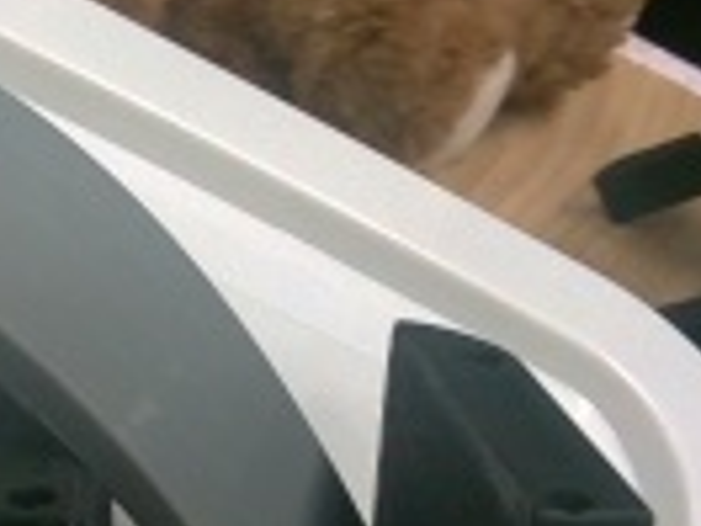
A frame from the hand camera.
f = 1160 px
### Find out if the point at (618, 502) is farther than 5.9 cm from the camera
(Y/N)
Y

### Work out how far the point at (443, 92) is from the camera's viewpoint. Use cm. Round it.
33

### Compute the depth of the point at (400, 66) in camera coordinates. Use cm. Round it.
33

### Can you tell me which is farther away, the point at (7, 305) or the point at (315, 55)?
point at (315, 55)

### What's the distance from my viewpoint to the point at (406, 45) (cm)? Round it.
33

